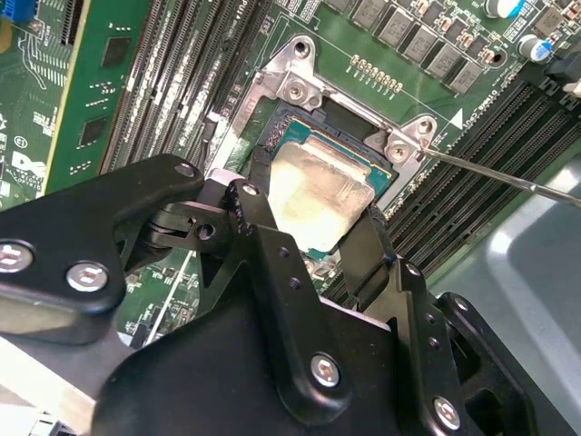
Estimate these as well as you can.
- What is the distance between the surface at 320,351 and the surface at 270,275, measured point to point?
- 19 millimetres
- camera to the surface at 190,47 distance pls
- 124 millimetres
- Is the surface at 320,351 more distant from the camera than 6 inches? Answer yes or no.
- no
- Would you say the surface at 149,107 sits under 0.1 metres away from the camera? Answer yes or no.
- no
